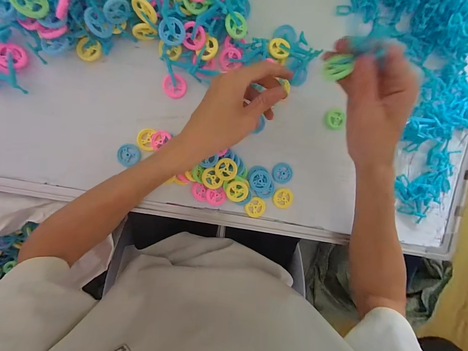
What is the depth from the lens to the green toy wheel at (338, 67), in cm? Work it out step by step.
Edge pixels: (322, 67), (354, 67)
True size across the line of sight ≈ 3.0 cm
Size in pixels = 354 - 322 = 32 px
Focal length ≈ 230 px
Distance = focal length × true size / size in pixels = 230 × 3.0 / 32 = 21.6 cm
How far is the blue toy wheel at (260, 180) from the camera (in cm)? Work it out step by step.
Edge pixels: (248, 180), (271, 180)
True size across the line of sight ≈ 3.3 cm
Size in pixels = 271 - 248 = 23 px
Distance = focal length × true size / size in pixels = 230 × 3.3 / 23 = 33.0 cm
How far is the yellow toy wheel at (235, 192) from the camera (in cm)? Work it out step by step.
Edge pixels: (224, 191), (249, 191)
True size across the line of sight ≈ 3.3 cm
Size in pixels = 249 - 224 = 25 px
Distance = focal length × true size / size in pixels = 230 × 3.3 / 25 = 30.4 cm
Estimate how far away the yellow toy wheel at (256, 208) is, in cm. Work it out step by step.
Edge pixels: (244, 207), (266, 207)
True size across the line of sight ≈ 3.1 cm
Size in pixels = 266 - 244 = 22 px
Distance = focal length × true size / size in pixels = 230 × 3.1 / 22 = 32.4 cm
